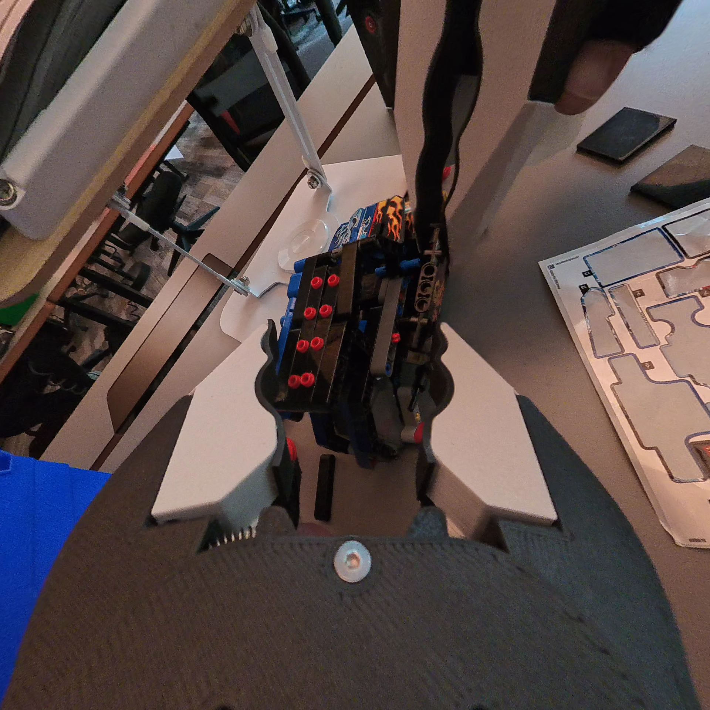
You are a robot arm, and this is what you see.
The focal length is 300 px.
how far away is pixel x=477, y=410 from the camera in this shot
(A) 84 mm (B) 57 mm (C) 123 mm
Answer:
A
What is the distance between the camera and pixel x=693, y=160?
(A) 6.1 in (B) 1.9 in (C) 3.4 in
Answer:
A
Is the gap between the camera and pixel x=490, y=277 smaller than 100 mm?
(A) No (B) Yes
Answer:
A
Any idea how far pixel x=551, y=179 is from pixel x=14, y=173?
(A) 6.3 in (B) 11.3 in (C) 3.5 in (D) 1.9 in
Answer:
B
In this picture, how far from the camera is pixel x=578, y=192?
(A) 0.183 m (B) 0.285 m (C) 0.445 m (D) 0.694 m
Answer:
A
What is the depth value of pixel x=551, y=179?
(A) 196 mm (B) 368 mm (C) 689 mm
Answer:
A
